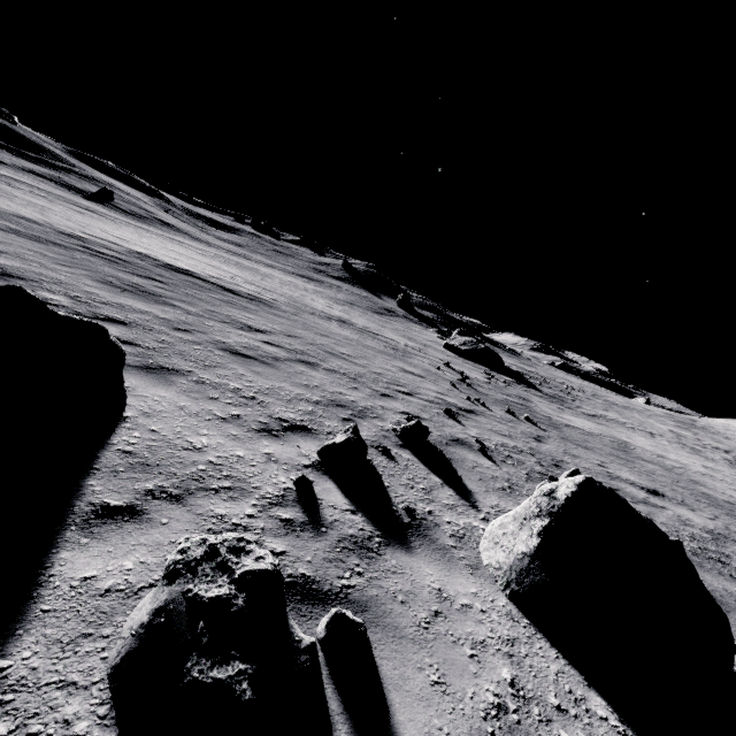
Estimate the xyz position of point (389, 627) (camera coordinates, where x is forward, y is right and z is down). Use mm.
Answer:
(2621, 152, 1847)

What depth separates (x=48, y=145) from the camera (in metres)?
59.2

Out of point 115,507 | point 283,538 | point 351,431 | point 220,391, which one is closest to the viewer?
point 115,507

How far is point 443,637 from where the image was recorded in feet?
8.93

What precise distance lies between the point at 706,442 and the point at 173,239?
54.7m

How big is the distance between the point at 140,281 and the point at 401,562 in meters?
10.9

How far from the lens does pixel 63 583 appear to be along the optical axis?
2.02 meters

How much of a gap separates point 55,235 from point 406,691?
52.3ft

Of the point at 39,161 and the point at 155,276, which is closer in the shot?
the point at 155,276

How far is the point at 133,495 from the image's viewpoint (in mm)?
2854

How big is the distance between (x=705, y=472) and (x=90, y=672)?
25466 millimetres

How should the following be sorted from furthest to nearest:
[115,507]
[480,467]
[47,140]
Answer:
[47,140], [480,467], [115,507]

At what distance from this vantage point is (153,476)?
314 cm

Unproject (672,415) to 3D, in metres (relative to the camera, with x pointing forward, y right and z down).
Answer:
(62.78, 51.89, 8.14)

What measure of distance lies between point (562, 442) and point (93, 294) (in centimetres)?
1361

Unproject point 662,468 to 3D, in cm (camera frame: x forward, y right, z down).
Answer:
(1483, 1189, 405)

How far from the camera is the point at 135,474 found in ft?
10.1

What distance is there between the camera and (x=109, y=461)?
3102mm

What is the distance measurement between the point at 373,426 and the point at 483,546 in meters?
3.02

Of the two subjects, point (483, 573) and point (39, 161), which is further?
point (39, 161)

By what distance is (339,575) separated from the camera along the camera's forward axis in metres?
2.90

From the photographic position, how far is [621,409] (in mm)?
39750

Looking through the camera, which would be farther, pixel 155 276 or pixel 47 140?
pixel 47 140
